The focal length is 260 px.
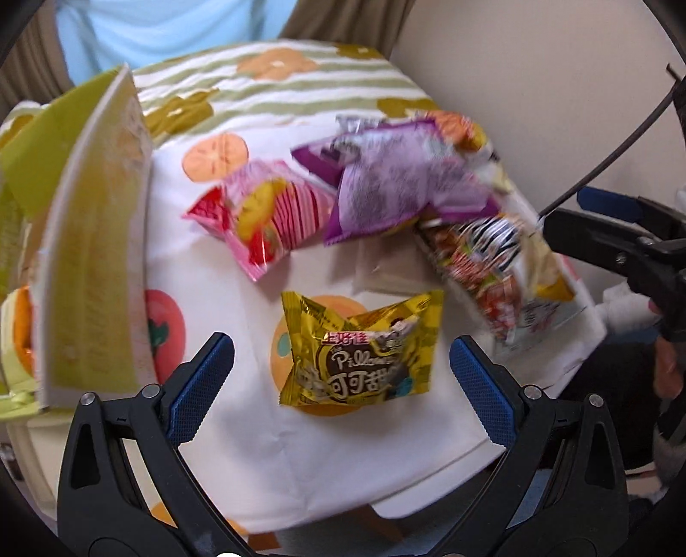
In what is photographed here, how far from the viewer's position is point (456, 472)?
150 millimetres

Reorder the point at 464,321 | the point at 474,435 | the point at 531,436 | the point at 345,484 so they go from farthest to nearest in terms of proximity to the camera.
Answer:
the point at 464,321 → the point at 474,435 → the point at 345,484 → the point at 531,436

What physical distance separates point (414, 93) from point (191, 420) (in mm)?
1024

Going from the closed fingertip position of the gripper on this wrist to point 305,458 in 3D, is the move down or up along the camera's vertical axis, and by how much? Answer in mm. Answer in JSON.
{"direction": "down", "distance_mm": 104}

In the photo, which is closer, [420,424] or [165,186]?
[420,424]

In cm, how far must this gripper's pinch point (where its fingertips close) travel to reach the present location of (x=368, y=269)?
10.8

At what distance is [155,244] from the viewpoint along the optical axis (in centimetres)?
20.6

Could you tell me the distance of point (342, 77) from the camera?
773 millimetres

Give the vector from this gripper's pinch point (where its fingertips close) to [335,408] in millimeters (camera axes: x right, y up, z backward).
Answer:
(-5, -71, -43)

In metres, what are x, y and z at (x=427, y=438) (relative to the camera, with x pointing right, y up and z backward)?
(0.066, -0.136, -0.166)

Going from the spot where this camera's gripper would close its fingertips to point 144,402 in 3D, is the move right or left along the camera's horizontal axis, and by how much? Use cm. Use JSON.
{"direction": "left", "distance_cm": 6.4}

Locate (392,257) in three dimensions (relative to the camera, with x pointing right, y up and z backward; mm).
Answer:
(45, 6, -240)

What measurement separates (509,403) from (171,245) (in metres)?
0.266

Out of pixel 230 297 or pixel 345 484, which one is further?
pixel 230 297

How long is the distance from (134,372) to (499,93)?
1.018 metres

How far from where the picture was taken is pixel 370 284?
0.738 feet

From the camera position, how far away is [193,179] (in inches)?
9.81

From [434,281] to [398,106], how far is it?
71.2cm

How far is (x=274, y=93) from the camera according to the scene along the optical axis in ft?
2.199

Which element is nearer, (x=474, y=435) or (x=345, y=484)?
(x=345, y=484)

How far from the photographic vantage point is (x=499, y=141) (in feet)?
2.244

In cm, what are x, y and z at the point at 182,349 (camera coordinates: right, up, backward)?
(-12.7, -6.7, -17.2)

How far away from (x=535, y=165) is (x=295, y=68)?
87.9 centimetres

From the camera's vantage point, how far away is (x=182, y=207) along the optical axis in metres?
0.230

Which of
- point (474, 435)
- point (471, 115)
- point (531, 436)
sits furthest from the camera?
point (471, 115)

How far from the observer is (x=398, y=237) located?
0.251m

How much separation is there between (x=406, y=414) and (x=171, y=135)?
76.5cm
